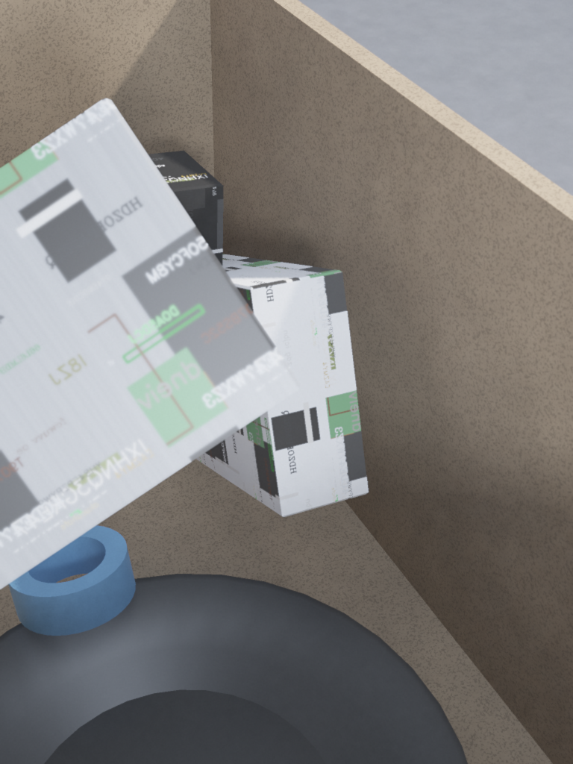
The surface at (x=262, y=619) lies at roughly 18 inches from the camera.
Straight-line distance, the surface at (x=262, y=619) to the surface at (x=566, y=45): 93 inches.
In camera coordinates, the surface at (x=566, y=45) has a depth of 100 inches.
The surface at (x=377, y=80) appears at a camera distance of 15 inches.
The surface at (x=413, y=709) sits 16 inches from the camera.
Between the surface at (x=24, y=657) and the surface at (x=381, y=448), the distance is 7 inches.
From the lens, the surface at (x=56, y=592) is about 16 inches away.
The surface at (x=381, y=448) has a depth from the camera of 18 inches.
